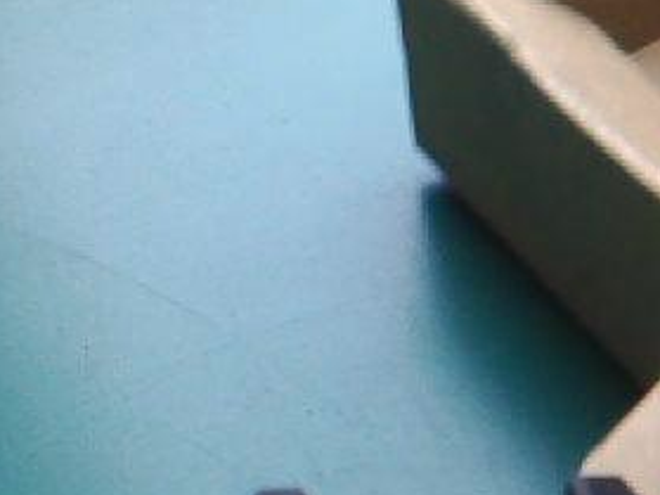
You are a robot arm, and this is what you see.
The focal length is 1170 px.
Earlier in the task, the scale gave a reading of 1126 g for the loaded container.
Could you estimate how far the spot at pixel column 36, row 344 is from the camera?

About 44.3 cm.

From the camera, how far is the point at column 263, row 465?

That's 38.9 cm.

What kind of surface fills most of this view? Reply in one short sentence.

It is a flat, blue-green surface with a few faint scratches or lines.

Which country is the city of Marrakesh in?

Morocco

Check the photo: how much farther is the point at column 377, row 58 than the box at pixel column 559, row 181?

19.5 cm farther.

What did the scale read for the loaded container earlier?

The scale read 1126 g.

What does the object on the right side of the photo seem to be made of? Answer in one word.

Cardboard

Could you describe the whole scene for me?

A blurry close-up shows a mostly bare blue-green surface with faint lines across it. On the right, part of an open, brownish box-like object comes into view and casts a dark shadow. Small dark shapes peek in along the bottom edge, possibly parts of the gripper.

